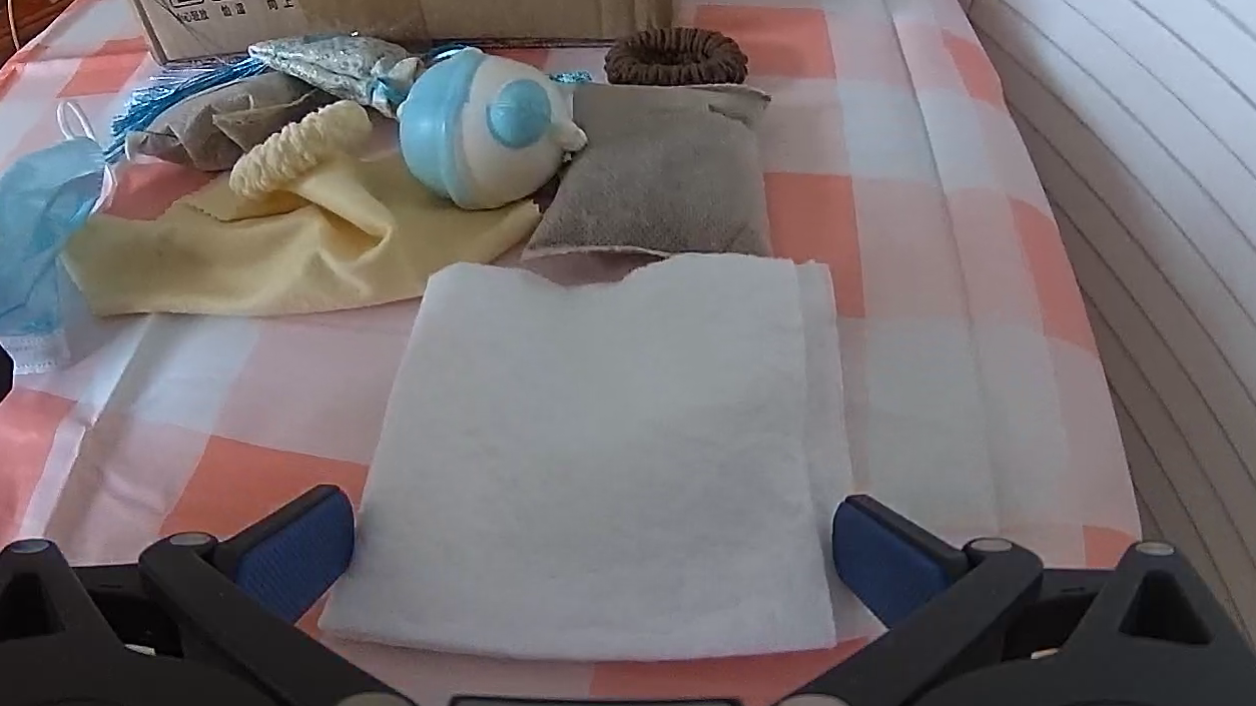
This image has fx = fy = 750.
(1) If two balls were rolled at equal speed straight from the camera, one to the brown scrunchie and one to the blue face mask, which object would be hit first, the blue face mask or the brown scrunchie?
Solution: the blue face mask
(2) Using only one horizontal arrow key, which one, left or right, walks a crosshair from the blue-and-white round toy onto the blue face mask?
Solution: left
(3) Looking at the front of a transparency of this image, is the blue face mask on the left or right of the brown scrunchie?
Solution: left
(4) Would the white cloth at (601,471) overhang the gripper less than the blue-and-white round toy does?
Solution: no
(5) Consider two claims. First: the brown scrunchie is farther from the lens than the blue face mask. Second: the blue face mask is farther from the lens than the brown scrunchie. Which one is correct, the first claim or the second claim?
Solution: the first claim
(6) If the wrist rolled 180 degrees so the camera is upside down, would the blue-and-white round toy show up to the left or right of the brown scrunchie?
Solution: right
